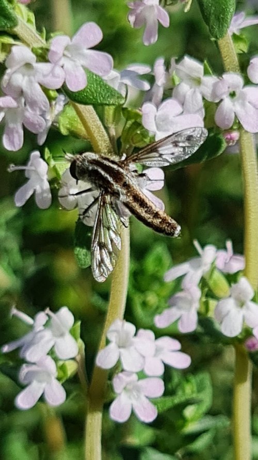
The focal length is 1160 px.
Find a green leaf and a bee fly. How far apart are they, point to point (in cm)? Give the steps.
Green leaf: at (95, 92), depth ≈ 9.4 cm
Bee fly: at (128, 192), depth ≈ 10.1 cm
Gap across the image ≈ 0.8 cm
Depth gap = 10.1 − 9.4 = 0.7 cm
Distance = √(gap across the image² + depth gap²) = √(0.8² + 0.7²) = 1.1 cm
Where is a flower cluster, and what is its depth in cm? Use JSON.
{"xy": [135, 363], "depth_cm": 10.3}
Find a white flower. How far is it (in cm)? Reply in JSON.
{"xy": [80, 56], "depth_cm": 9.5}
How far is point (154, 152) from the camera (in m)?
0.102
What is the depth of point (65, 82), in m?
0.094
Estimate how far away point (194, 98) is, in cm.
10.1
